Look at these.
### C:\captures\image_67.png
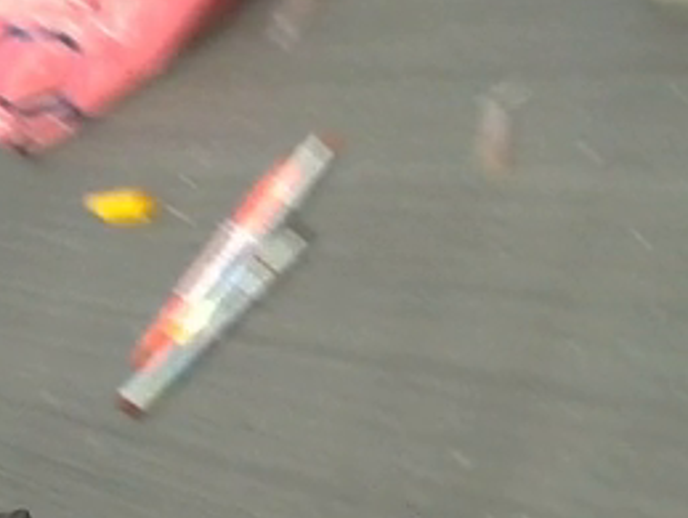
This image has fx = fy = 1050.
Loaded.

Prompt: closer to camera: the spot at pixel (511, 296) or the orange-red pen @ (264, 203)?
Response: the spot at pixel (511, 296)

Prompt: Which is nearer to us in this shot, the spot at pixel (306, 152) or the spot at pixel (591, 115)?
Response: the spot at pixel (591, 115)

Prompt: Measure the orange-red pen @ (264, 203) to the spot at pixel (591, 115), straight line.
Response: 171 millimeters

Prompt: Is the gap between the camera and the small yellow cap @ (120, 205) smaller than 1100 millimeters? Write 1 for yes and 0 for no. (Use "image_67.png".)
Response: 1

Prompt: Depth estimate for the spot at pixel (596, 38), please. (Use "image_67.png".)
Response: 516 millimeters

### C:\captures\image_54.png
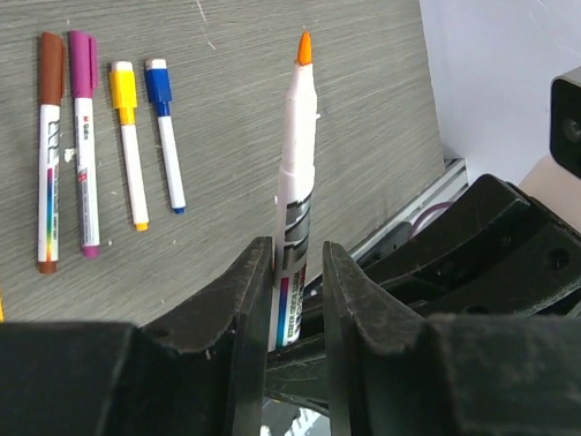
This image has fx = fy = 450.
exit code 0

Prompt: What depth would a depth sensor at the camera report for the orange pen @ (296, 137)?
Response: 126 millimeters

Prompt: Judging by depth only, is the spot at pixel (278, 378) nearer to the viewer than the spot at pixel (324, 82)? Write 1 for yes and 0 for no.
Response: 1

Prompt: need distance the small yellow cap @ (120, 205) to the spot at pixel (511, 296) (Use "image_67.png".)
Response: 261 millimeters

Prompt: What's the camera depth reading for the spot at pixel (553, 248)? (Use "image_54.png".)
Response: 149 millimeters

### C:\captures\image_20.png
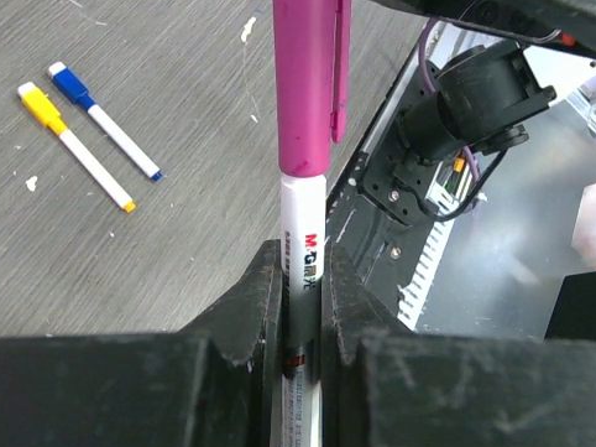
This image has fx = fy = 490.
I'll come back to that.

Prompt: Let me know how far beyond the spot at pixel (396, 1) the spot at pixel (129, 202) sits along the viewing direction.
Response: 234 millimeters

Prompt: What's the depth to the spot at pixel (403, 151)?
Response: 492 millimeters

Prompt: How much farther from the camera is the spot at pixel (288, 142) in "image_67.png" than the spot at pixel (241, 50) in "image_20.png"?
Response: 148 millimeters

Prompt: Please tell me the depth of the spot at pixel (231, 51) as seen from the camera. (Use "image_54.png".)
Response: 370 millimeters

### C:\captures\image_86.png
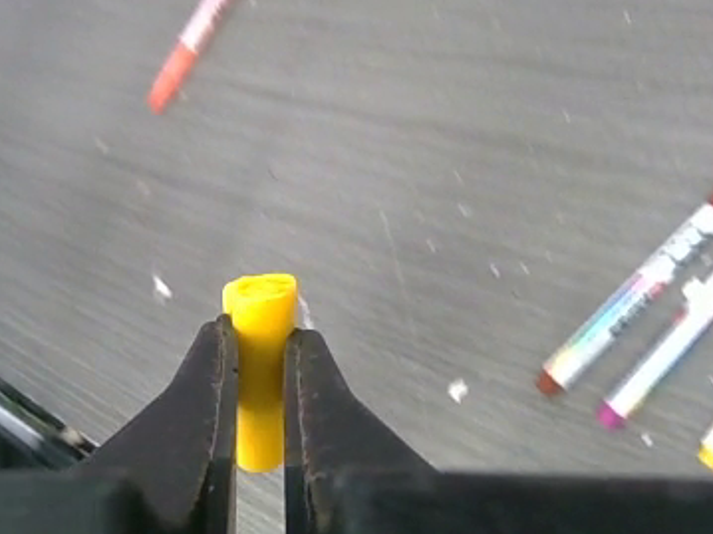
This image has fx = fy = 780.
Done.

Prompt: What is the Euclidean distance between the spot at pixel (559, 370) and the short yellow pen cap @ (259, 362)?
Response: 221 millimeters

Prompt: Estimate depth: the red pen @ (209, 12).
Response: 483 millimeters

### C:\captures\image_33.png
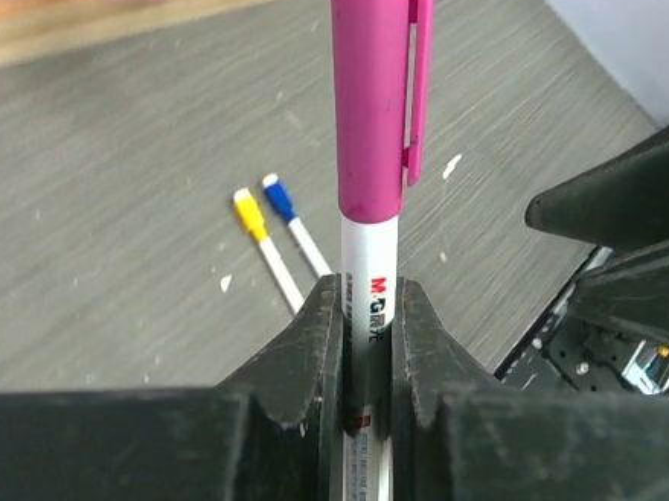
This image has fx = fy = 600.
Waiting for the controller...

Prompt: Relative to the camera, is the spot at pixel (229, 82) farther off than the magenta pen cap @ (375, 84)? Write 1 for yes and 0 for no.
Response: 1

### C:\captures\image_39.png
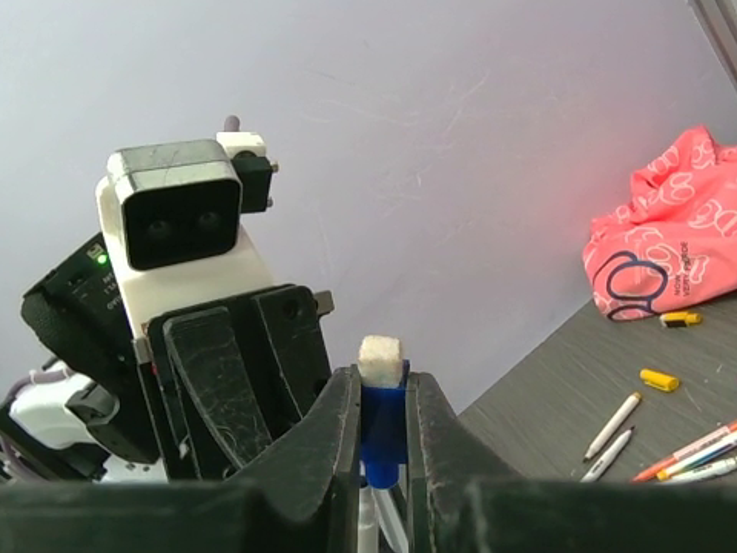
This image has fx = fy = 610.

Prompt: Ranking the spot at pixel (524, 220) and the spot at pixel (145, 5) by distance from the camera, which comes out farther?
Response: the spot at pixel (524, 220)

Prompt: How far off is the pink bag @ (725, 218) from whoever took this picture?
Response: 608 millimeters

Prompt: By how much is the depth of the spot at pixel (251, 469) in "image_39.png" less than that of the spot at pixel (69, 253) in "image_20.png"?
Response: 250 millimeters

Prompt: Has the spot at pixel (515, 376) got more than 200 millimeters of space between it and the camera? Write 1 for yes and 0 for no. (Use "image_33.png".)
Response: 1

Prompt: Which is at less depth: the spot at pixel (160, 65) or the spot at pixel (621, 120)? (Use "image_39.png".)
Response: the spot at pixel (160, 65)

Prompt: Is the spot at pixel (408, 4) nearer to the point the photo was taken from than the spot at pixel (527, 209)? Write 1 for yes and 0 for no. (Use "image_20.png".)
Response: 1

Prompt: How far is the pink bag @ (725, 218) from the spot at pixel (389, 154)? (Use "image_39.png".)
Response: 383 millimeters

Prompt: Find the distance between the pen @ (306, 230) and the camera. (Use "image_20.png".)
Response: 108 millimeters

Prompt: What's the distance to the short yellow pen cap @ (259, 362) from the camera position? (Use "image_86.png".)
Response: 137 millimeters

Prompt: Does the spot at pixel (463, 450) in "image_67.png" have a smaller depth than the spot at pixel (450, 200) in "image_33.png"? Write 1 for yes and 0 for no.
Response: 1

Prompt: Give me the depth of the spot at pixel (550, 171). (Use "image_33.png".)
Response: 587 millimeters

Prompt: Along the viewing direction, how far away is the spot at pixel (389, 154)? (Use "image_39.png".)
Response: 753 millimeters

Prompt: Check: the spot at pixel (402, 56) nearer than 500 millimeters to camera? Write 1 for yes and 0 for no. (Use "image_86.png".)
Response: 1

